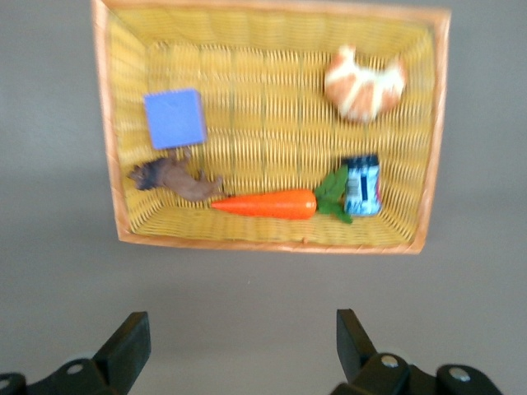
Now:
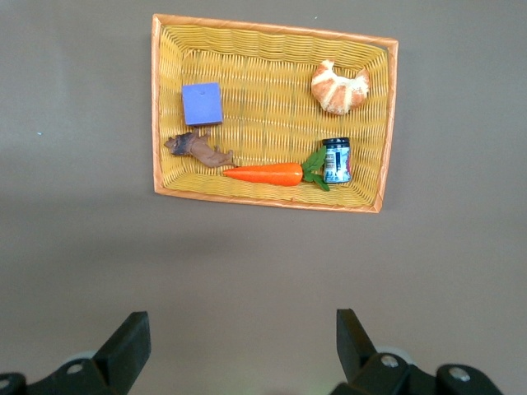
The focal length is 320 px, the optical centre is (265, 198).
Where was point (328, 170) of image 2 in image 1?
[350, 199]
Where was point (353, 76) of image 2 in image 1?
[382, 67]
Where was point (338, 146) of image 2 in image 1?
[364, 168]
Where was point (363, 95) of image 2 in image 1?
[397, 95]
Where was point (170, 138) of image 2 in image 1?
[134, 166]
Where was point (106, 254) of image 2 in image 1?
[73, 309]
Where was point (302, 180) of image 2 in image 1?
[316, 212]
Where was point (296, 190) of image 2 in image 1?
[309, 225]
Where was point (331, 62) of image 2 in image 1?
[352, 50]
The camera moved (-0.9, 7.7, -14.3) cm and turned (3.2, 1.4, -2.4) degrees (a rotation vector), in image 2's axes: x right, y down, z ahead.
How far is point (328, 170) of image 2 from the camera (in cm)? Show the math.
In image 1: (350, 199)
Lens distortion: small
With the camera's turn undone = (350, 199) rotated by (-3.2, -1.4, 2.4) degrees = (341, 220)
Parallax in y = 220 - 170 = 50 px
Pixels from centre = 220 - 198 = 22 px
Depth = (focal length * move down - pixels from centre * move ahead) / parallax = (320 * 7.7 - 22 * (-14.3)) / 50 = (2464 - (-314.6)) / 50 = 2778.6 / 50 = 55.6 cm
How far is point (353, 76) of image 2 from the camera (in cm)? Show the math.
In image 1: (382, 67)
Lens distortion: small
With the camera's turn undone = (382, 67) rotated by (-3.2, -1.4, 2.4) degrees = (376, 93)
Parallax in x = 376 - 353 = 23 px
Pixels from centre = 376 - 265 = 111 px
Depth = (focal length * move right - pixels from centre * move ahead) / parallax = (320 * (-0.9) - 111 * (-14.3)) / 23 = (-288 - (-1587.3)) / 23 = 1299.3 / 23 = 56.5 cm
